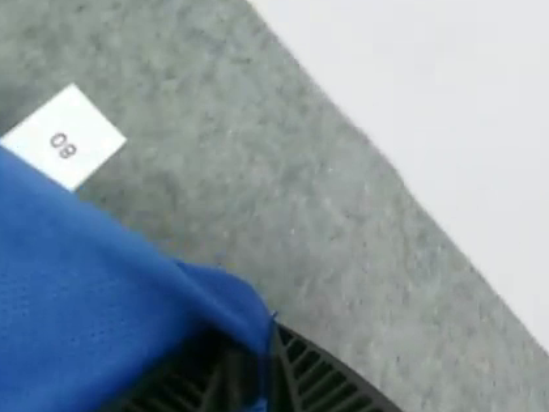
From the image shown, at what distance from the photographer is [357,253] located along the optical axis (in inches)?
10.56

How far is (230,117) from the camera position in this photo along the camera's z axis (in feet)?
0.807

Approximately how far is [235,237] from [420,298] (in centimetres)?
10.6

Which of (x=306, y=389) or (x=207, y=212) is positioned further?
(x=207, y=212)

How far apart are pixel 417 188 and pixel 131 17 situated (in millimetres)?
160

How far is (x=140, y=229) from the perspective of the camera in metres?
0.211

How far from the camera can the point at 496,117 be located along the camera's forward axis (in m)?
0.262

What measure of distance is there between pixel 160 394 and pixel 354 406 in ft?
0.114

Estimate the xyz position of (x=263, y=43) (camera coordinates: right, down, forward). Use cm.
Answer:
(-0.5, -7.2, 26.7)

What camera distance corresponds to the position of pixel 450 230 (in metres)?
0.310

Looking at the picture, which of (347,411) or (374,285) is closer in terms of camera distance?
(347,411)

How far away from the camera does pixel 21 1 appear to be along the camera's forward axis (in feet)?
0.683

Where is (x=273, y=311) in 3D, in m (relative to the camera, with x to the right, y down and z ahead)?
(0.000, 0.042, 0.234)

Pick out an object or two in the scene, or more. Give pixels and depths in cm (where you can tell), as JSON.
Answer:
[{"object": "blue shirt", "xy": [16, 311]}, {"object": "small white tag", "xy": [62, 137], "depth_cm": 20.4}]

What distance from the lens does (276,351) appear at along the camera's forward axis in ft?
0.392

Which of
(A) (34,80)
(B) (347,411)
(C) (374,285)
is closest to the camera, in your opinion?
(B) (347,411)

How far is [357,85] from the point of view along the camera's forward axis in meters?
0.284

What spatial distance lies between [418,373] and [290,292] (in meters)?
0.080
